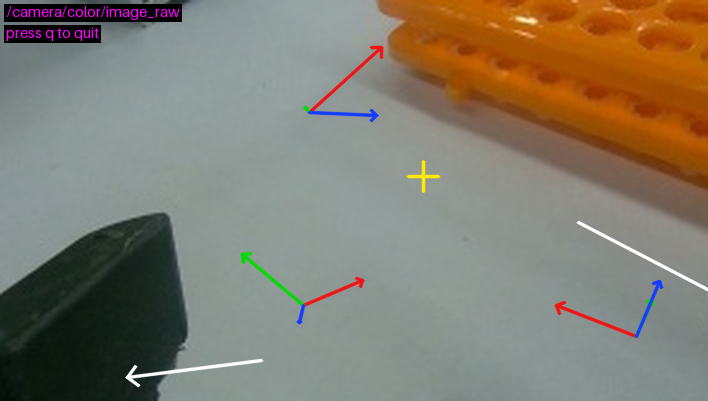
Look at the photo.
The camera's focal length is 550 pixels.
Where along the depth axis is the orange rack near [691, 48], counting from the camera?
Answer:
18 cm
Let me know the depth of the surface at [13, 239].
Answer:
25 cm
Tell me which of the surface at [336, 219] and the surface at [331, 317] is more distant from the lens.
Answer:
the surface at [336, 219]
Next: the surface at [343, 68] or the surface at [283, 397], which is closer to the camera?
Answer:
the surface at [283, 397]
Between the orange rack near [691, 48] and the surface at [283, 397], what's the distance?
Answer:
18 cm
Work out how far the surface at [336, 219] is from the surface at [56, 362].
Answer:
16 cm
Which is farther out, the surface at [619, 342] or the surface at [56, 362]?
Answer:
the surface at [619, 342]
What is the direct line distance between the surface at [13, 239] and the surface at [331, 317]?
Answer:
16 cm
